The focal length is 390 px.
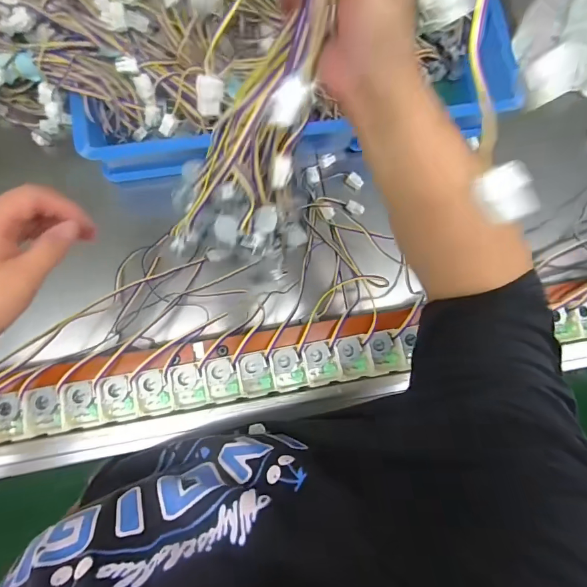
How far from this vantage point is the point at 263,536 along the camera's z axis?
23.4cm

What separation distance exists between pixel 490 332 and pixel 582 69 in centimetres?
64.5

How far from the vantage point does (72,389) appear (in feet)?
1.244

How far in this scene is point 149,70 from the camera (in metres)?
0.449

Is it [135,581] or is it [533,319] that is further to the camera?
[533,319]

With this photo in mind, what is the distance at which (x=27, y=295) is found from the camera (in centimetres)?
23.0

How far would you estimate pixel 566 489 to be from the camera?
21.0cm

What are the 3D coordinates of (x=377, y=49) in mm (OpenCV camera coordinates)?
(45, -136, 224)

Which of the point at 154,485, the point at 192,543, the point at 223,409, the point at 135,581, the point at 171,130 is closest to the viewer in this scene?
the point at 135,581

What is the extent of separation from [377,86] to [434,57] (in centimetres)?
46.7

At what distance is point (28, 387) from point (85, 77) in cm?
35.3

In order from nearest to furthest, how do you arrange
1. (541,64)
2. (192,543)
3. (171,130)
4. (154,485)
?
(192,543)
(154,485)
(171,130)
(541,64)

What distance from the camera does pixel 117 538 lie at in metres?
0.242

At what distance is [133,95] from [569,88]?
68.7 centimetres

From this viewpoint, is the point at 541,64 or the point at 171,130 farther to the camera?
the point at 541,64

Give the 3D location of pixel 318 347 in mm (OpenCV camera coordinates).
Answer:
(24, 59, 427)

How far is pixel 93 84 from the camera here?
1.476 ft

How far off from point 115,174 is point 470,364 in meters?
0.511

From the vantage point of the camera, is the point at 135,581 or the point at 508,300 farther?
the point at 508,300

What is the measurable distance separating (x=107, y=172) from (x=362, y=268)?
43.4 cm

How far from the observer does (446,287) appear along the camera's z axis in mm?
326

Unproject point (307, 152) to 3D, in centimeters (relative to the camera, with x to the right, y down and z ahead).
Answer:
(1.6, -21.9, 61.5)

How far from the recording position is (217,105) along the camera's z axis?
0.270m
